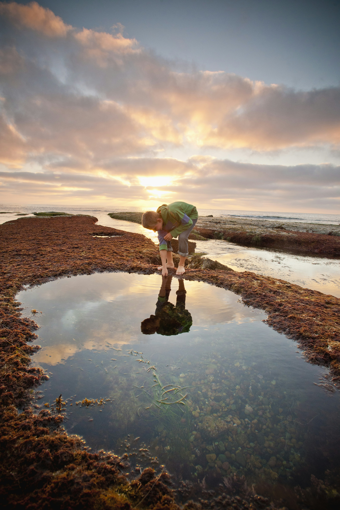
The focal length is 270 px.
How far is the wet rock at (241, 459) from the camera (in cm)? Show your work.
Opposite edges: (235, 454), (246, 463)
True span ≈ 4.3 cm
Span in pixels = √((246 − 235)² + (463 − 454)²) = 14 px
Depth = focal length × true span / span in pixels = 270 × 4.3 / 14 = 82.9 cm
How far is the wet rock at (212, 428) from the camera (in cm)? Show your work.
Opposite edges: (201, 427), (227, 427)
True span ≈ 9.3 cm
Span in pixels = 227 − 201 = 26 px
Depth = focal length × true span / span in pixels = 270 × 9.3 / 26 = 96.6 cm
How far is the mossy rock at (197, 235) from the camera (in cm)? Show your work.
Opposite edges: (188, 236), (207, 240)
True span ≈ 39.6 cm
Span in pixels = √((207 − 188)² + (240 − 236)²) = 19 px
Depth = focal length × true span / span in pixels = 270 × 39.6 / 19 = 562.7 cm
